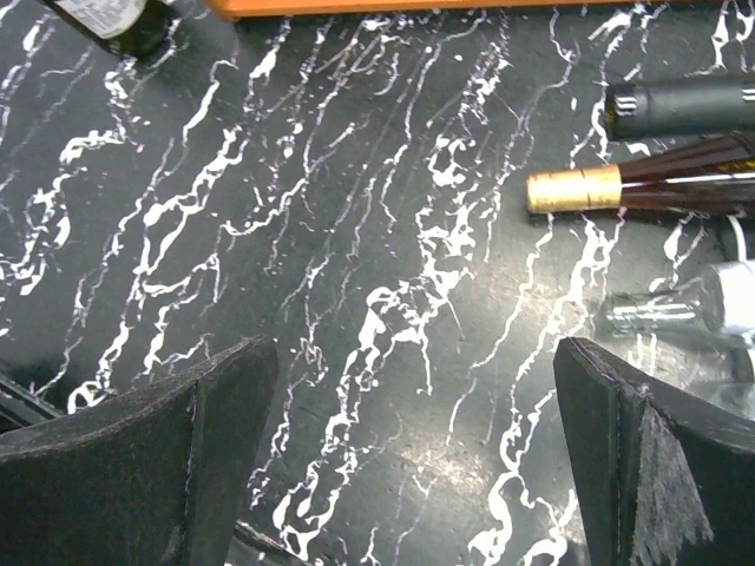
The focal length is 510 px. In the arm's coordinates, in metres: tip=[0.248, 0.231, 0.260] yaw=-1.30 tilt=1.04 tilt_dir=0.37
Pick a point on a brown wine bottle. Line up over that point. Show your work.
Brown wine bottle: at (124, 24)
Going straight down, the gripper lands at: (481, 362)
Gap right in the image ≈ -0.285 m
Gap up in the image ≈ 0.277 m
Image right, in the arm's axes = (cos(yaw), sin(yaw)) = (cos(-1.30), sin(-1.30)) = (0.267, -0.964)
Image up, in the arm's axes = (-sin(yaw), cos(yaw)) = (0.964, 0.267)
Move = gap right × image right + gap up × image up = -0.285 × (0.267, -0.964) + 0.277 × (0.964, 0.267) = (0.191, 0.349) m
New position = tip + move = (0.248, 0.231) + (0.191, 0.349) = (0.439, 0.580) m
Length of the move = √(0.191² + 0.349²) = 0.398 m
Lined up already (within 0.02 m)? 0.398 ≥ 0.02, so no
